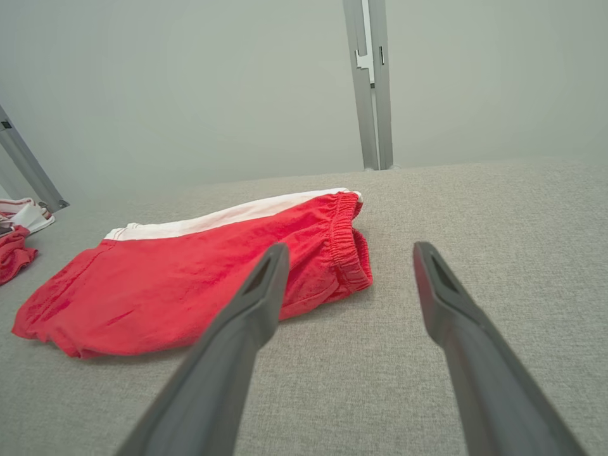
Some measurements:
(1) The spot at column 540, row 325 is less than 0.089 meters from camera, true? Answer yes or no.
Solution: No
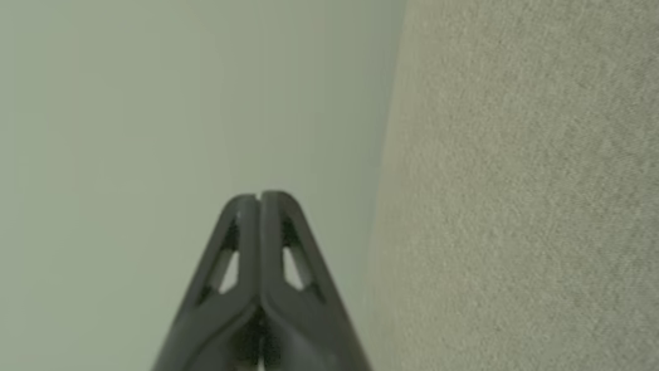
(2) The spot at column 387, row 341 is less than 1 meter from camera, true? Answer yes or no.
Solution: Yes
